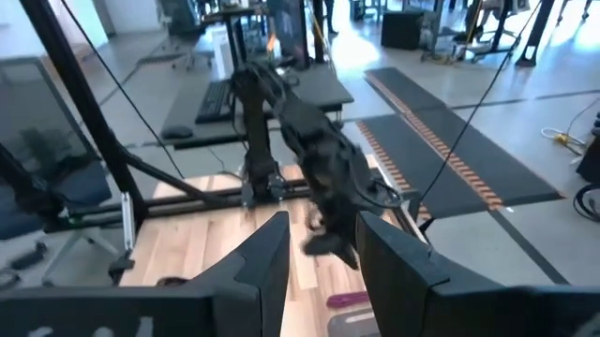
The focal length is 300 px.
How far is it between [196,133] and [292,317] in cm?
81.6

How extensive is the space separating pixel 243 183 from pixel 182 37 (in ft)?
16.304

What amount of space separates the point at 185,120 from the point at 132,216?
0.544 m

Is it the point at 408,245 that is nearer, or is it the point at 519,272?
the point at 408,245

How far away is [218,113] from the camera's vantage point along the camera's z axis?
126.5 cm

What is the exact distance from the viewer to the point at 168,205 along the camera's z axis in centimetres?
93.5

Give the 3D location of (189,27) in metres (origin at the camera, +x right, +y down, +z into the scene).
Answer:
(-1.759, -2.343, 4.966)

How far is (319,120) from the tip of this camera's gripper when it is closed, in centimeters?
39.3

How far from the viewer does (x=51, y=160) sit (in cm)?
173.4

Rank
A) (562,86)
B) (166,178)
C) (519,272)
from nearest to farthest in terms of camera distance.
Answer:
(166,178) < (519,272) < (562,86)

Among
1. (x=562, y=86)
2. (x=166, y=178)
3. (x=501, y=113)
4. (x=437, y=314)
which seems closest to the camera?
(x=437, y=314)

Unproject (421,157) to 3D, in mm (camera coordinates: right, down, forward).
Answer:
(1044, -106, 2555)

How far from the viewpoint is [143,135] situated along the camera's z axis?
10.353 feet

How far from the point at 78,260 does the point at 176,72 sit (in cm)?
368.0

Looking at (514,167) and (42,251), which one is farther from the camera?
(514,167)

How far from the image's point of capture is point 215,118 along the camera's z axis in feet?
4.137

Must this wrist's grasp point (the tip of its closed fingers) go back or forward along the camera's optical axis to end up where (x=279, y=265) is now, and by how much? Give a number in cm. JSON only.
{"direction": "back", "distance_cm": 3.0}

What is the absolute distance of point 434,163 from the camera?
2481 millimetres

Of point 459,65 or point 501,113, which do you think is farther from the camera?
point 459,65

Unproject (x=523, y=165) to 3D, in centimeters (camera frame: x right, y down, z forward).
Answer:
(180.4, -4.1, 240.4)

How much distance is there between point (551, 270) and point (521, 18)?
173.93 inches

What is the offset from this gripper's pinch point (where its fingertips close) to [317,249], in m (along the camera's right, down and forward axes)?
(0.020, 0.102, 0.354)

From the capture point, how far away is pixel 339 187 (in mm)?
424

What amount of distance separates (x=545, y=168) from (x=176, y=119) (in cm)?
269.1

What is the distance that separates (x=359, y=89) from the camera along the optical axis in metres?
3.817

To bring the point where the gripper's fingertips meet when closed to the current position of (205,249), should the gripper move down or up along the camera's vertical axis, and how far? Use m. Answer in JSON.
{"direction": "down", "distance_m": 0.190}

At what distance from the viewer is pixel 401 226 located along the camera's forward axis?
824 mm
